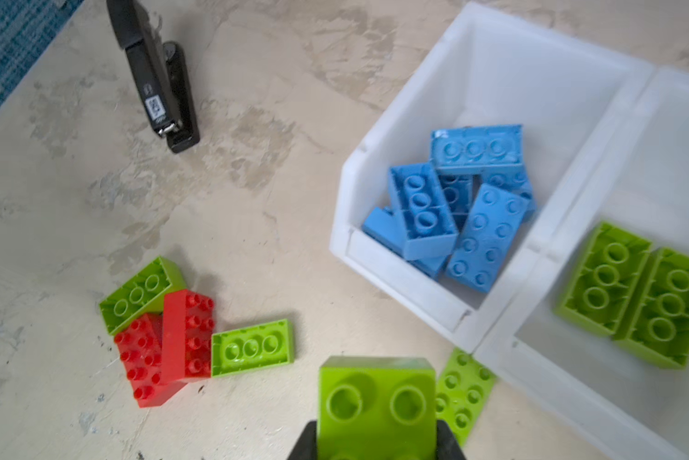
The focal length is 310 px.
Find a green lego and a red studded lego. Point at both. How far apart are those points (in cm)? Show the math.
Green lego: at (377, 431), depth ~ 7.9 cm
Red studded lego: at (187, 314), depth ~ 23.7 cm
Difference in the image plane ~ 14.4 cm
Depth difference = 23.7 - 7.9 = 15.8 cm
Straight-line distance = sqrt(difference in the image plane**2 + depth difference**2) = sqrt(14.4**2 + 15.8**2) = 21.4 cm
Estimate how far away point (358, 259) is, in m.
0.219
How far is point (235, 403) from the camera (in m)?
0.242
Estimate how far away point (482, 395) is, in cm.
20.5
